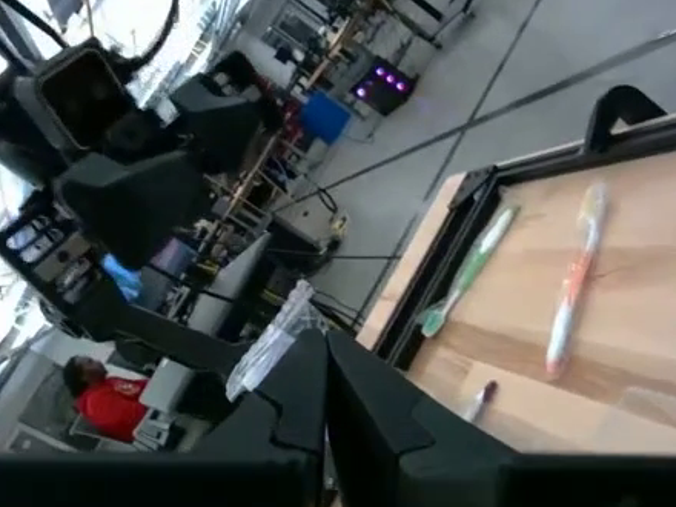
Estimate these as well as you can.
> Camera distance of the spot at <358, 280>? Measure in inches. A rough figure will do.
132
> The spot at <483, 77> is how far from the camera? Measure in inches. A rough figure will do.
138
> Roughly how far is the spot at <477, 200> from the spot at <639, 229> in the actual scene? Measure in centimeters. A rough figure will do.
24
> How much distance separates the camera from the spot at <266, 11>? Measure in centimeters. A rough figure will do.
529
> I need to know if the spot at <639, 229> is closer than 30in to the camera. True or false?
true
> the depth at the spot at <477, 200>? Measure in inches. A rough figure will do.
26
